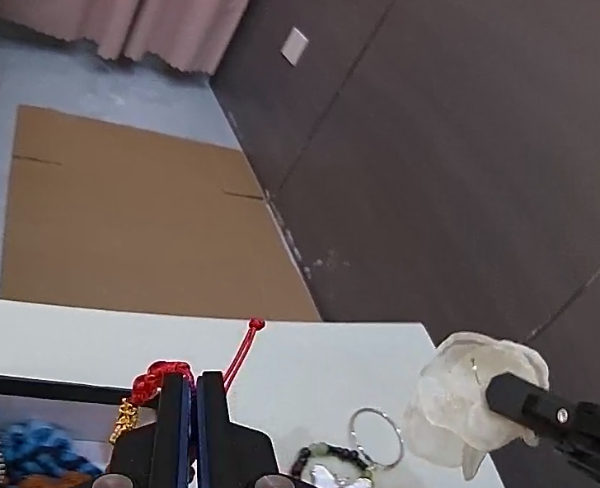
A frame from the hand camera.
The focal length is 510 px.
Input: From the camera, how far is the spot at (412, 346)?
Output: 45.9 cm
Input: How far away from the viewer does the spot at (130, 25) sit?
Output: 146.2 cm
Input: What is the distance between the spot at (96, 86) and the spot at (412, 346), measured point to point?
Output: 132.8 cm
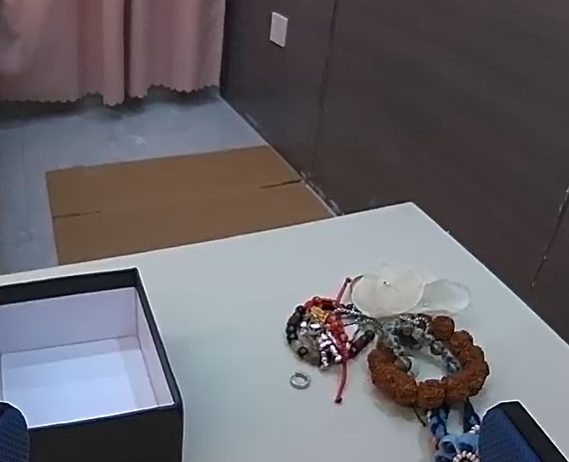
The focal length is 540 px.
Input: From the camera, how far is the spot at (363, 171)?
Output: 124.1 cm
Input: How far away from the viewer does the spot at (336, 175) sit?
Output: 134.5 cm
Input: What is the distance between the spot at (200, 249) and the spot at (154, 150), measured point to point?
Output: 117.9 cm
